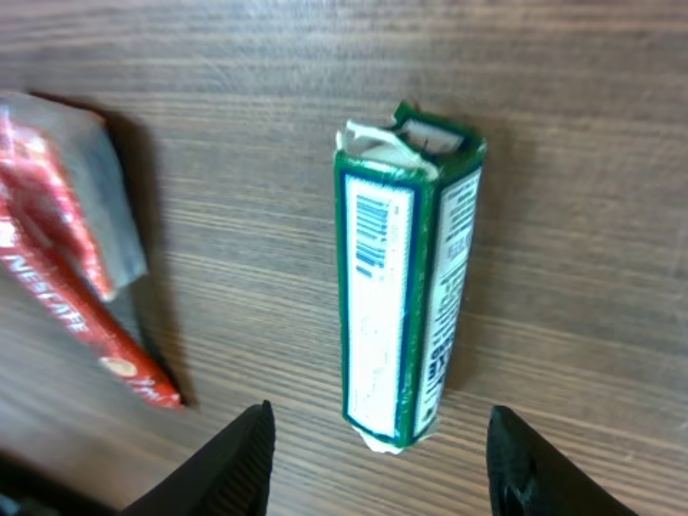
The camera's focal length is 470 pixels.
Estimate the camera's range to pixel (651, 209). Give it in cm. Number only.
11.1
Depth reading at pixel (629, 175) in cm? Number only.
10.9
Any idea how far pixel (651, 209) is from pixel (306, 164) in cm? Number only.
10.0
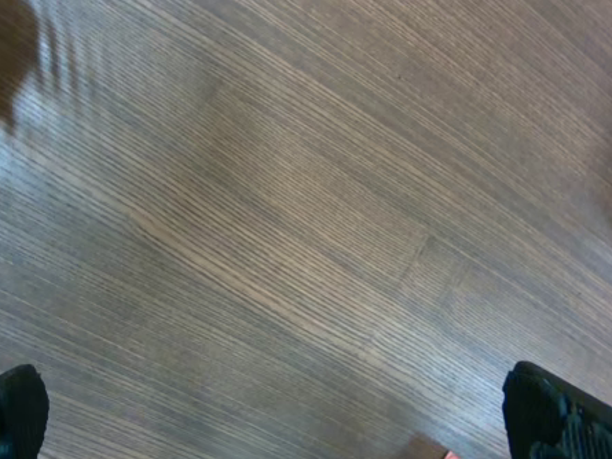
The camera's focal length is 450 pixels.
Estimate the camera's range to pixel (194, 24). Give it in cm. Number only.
25.5
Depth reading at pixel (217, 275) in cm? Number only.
25.6
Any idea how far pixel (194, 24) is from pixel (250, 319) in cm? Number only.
17.5
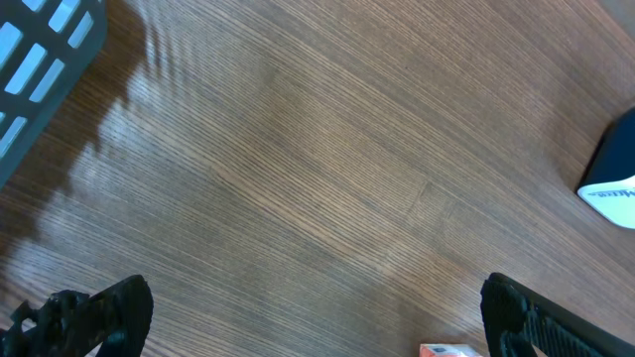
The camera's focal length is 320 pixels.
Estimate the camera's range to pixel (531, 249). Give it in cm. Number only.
32.5
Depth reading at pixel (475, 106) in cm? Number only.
31.0
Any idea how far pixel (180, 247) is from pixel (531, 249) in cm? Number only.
33.2
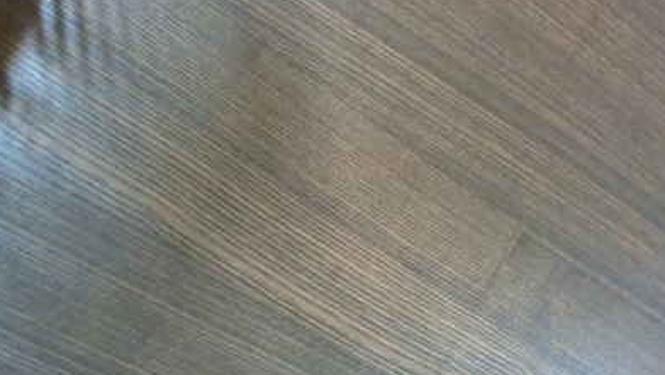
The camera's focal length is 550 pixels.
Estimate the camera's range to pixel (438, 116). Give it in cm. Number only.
28.7
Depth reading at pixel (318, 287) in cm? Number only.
26.3
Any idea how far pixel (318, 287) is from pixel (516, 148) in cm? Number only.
13.1
